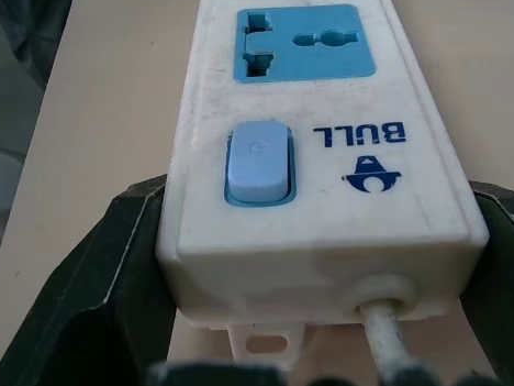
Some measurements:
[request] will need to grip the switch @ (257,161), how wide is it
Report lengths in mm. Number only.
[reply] 11
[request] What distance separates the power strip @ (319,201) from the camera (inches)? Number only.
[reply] 2.9
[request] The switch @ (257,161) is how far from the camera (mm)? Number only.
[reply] 77
